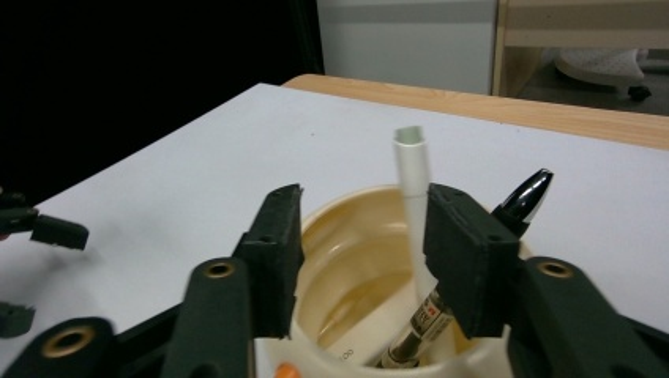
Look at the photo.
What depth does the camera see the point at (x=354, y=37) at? It's 157.0 centimeters away.
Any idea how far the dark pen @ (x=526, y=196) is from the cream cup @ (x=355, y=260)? Straight line: 9.4 centimeters.
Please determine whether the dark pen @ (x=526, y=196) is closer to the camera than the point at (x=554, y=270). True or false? False.
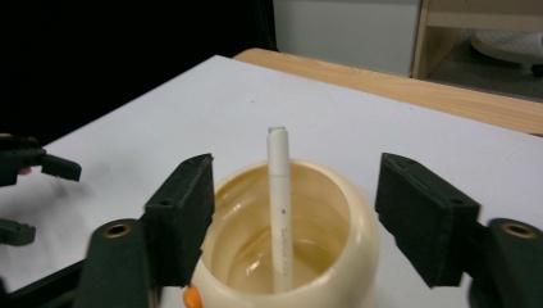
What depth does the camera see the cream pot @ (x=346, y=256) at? It's 12.0 centimeters away.
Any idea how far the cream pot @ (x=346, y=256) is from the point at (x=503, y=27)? Straight line: 141.4 centimeters.
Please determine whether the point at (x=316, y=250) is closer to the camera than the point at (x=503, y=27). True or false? True.
